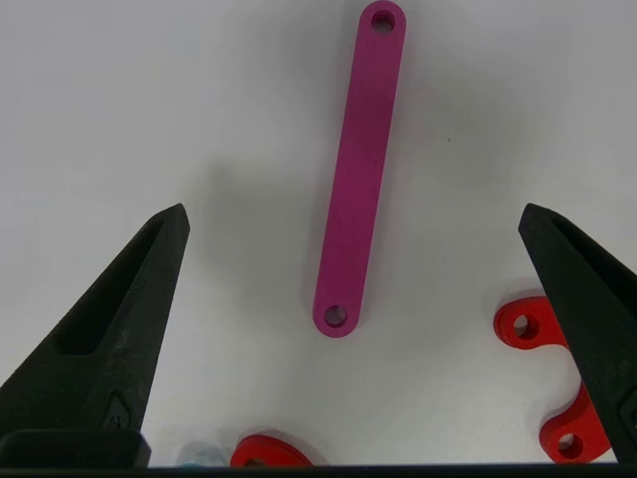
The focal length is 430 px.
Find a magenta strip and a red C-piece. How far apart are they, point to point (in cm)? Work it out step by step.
Magenta strip: pixel (357, 172), depth: about 16.3 cm
Red C-piece: pixel (519, 325), depth: about 17.2 cm
Offset across the image: about 9.0 cm
Depth offset = 17.2 - 16.3 = 0.9 cm
Straight-line distance = sqrt(offset across the image^2 + depth offset^2) = sqrt(9.0^2 + 0.9^2) = 9.0 cm
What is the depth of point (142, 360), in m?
0.089
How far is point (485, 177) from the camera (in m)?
0.172
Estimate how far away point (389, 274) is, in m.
0.173
